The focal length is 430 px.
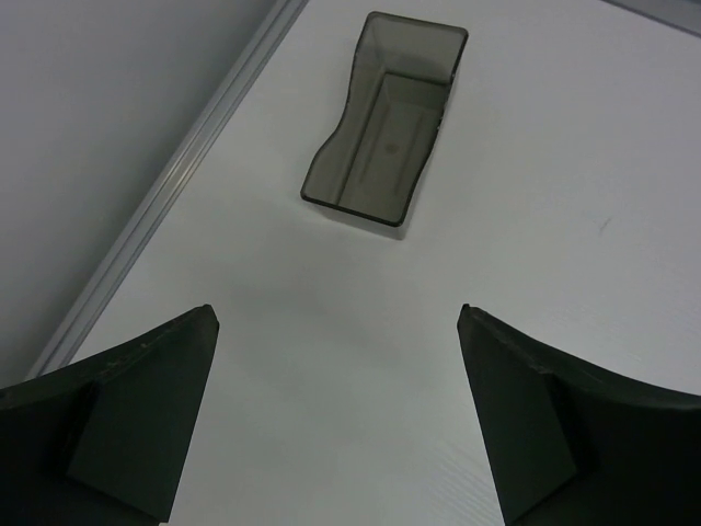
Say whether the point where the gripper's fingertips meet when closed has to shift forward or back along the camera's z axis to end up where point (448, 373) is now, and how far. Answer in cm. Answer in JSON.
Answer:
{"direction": "forward", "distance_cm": 19.0}

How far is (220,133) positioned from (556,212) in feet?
1.032

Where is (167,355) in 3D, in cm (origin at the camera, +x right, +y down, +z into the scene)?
(-4.9, 2.4, 11.1)

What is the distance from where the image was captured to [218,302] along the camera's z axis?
15.11 inches

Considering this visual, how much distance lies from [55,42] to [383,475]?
435mm

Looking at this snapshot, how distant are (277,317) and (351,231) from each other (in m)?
0.098

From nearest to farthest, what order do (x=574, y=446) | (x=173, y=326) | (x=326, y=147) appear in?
(x=574, y=446) < (x=173, y=326) < (x=326, y=147)

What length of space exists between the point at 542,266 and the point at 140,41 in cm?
41.6

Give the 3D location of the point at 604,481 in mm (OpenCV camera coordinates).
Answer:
(38, 33, 64)

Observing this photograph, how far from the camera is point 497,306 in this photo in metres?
0.341

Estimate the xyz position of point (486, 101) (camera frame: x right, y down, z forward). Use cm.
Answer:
(11.5, -14.1, 37.2)

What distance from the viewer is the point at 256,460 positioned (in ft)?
1.160

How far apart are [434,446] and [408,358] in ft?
0.228

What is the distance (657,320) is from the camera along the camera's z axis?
319 mm

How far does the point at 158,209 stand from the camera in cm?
41.2

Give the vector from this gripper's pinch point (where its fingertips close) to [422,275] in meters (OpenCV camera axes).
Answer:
(0.063, -0.008, 0.207)

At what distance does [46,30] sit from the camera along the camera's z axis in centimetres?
33.4

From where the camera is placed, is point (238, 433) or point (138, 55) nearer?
point (238, 433)

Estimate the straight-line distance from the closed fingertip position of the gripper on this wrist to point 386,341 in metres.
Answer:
0.210

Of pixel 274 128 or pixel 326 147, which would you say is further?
pixel 274 128

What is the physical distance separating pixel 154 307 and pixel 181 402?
1.005ft

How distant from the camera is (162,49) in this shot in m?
0.426

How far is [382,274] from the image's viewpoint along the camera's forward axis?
0.362m

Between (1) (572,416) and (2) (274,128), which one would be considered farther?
(2) (274,128)

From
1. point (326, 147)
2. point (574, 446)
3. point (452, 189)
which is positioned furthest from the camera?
point (452, 189)

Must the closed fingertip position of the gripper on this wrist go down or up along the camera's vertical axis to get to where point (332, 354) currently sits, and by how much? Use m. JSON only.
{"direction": "down", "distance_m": 0.057}

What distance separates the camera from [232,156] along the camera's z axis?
0.407 metres
